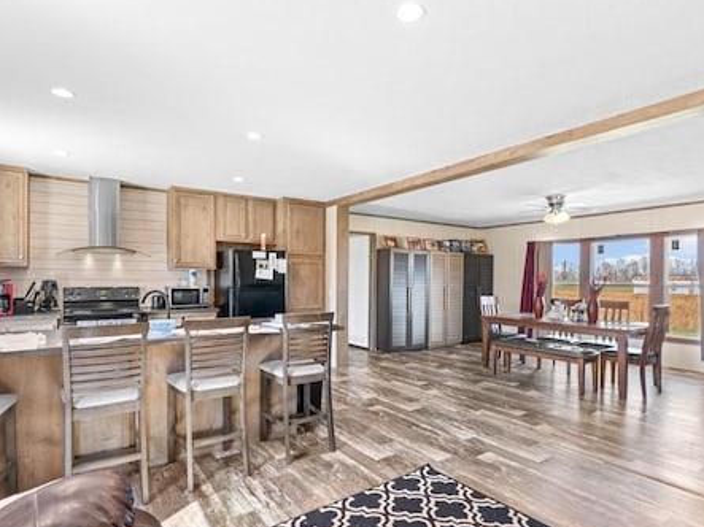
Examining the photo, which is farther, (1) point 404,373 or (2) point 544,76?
(1) point 404,373

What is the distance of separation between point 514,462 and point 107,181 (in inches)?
192

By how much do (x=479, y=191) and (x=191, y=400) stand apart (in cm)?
404

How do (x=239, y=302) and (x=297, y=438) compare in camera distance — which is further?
(x=239, y=302)

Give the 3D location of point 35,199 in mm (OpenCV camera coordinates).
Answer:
(-3330, -666, 4751)

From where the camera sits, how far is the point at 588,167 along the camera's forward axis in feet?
13.0

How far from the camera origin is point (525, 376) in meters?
5.20

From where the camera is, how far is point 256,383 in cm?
322

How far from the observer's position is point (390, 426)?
352 cm

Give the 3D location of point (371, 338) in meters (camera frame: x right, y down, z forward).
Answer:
(0.36, 1.33, 7.25)

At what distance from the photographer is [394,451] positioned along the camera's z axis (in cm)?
300

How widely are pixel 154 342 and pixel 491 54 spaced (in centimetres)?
252

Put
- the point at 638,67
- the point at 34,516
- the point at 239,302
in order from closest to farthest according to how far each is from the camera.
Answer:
the point at 34,516, the point at 638,67, the point at 239,302

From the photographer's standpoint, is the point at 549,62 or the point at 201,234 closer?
the point at 549,62

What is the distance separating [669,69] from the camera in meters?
2.10

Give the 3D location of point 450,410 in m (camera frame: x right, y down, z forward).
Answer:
(0.95, 1.41, 3.91)

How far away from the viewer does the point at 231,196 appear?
5.60m

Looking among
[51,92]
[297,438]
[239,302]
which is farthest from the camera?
[239,302]

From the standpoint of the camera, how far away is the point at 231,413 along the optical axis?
3144 millimetres

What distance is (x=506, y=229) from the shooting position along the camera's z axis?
8037mm

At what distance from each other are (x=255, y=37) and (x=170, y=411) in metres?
2.38

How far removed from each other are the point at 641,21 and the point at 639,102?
909 millimetres

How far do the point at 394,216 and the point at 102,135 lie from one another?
4.75 meters
